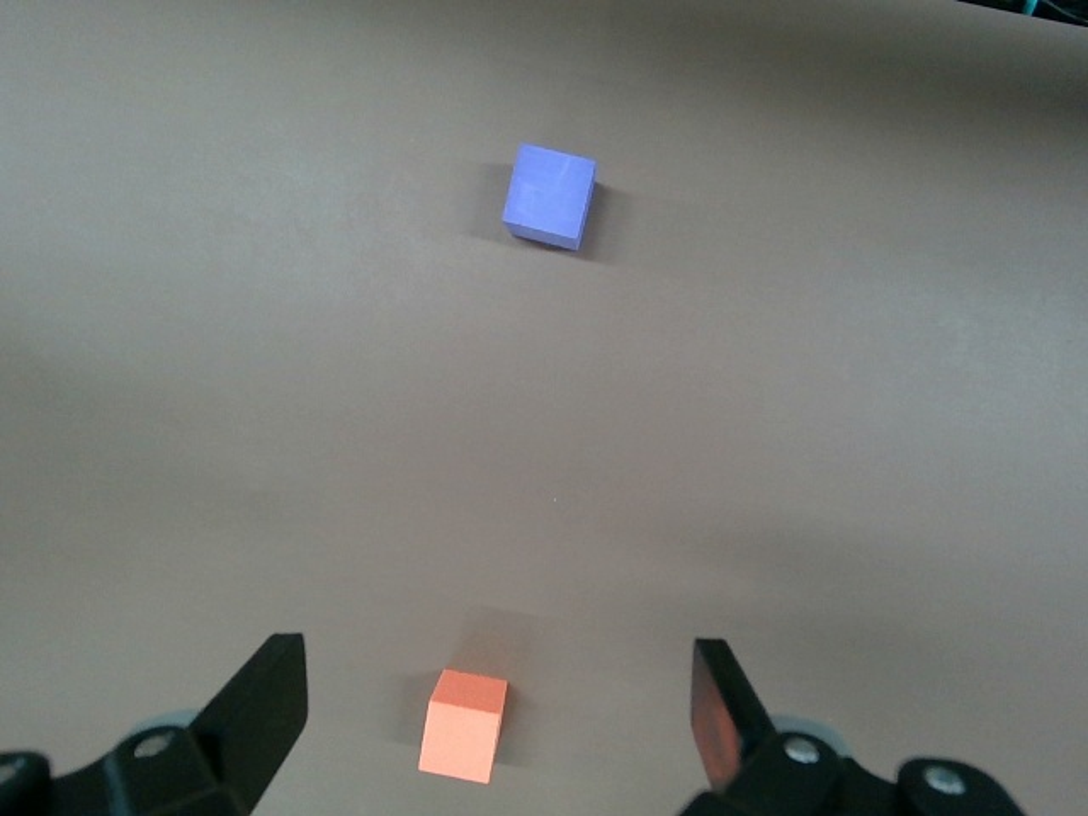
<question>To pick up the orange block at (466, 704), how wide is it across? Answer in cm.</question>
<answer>roughly 6.1 centimetres</answer>
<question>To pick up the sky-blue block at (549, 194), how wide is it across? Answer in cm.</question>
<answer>roughly 6.0 centimetres</answer>
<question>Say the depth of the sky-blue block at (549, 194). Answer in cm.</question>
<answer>Approximately 49.5 centimetres.</answer>
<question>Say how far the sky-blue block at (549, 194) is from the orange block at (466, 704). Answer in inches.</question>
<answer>Roughly 16.6 inches in a straight line.</answer>
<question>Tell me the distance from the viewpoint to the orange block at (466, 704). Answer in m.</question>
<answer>That's 0.552 metres.</answer>
